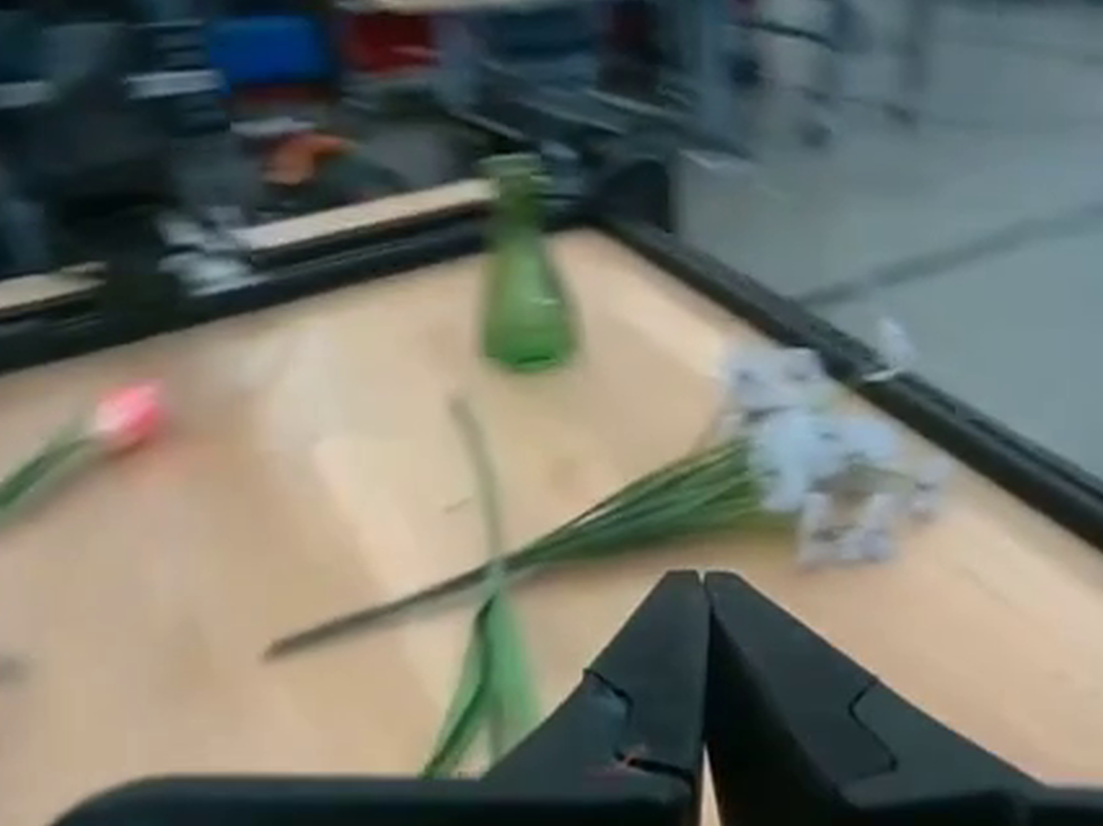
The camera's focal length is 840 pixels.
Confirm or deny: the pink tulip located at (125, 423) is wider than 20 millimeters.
yes

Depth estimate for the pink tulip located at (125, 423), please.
488 millimeters

